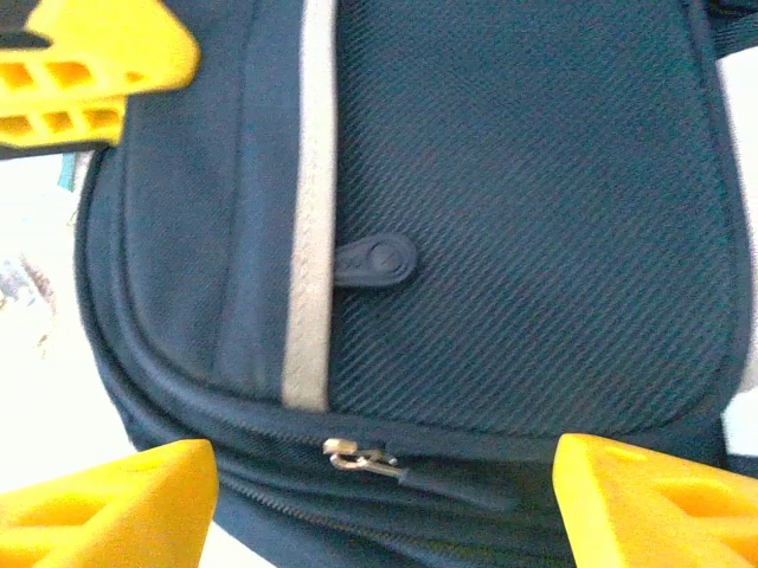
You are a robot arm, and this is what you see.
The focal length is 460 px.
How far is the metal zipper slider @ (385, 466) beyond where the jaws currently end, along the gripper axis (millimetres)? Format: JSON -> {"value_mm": 15}
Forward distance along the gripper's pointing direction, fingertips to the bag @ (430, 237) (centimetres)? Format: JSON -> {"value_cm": 5}
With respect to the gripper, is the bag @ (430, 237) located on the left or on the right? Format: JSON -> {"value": "right"}
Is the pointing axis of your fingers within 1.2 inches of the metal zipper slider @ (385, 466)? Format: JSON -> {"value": true}
